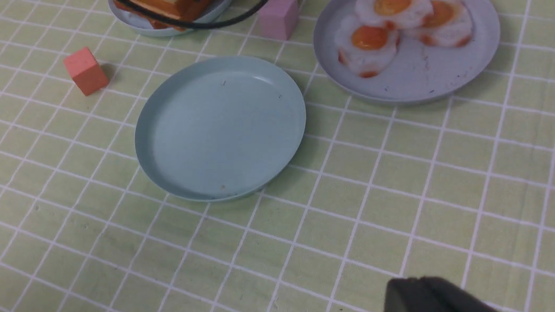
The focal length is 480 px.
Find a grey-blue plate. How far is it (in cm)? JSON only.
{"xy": [413, 79], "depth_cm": 49.5}
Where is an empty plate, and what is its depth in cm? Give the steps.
Position in the image: (220, 126)
Edges: (135, 143), (305, 114)
Size in pixels = sqrt((305 - 135)^2 + (143 - 114)^2) = 172 px
Physical size: about 18.7 cm
Depth = focal length * physical size / size in pixels = 480 * 18.7 / 172 = 52.2 cm
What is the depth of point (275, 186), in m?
0.482
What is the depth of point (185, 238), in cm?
48.0
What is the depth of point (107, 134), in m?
0.568
